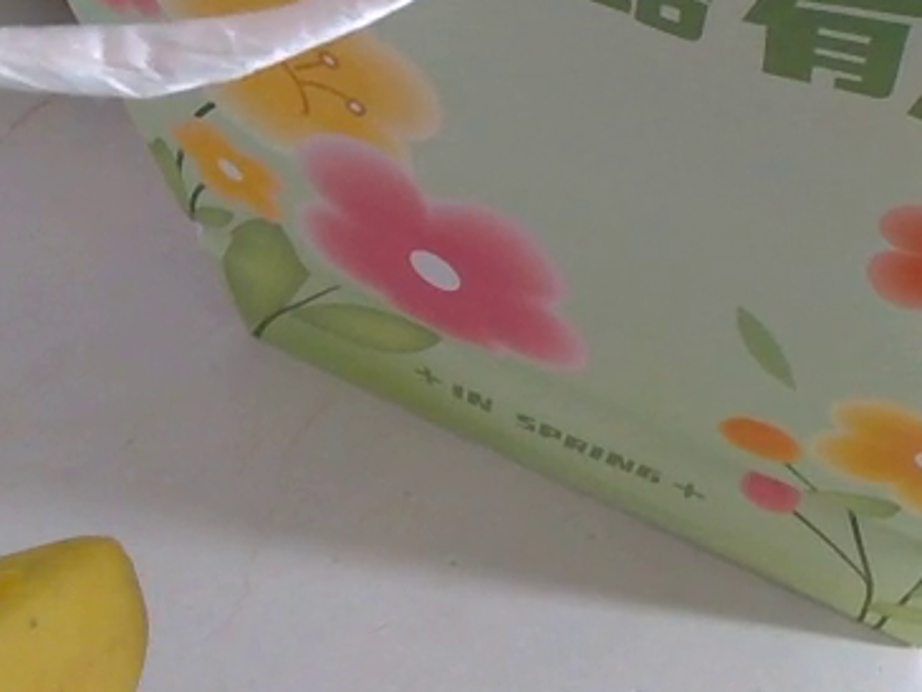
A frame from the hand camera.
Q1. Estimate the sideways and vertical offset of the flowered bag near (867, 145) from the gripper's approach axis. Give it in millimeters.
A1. The gripper should go 32 mm to the right and 28 mm up.

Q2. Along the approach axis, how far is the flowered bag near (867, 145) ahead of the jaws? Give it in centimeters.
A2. Approx. 4.3 cm.

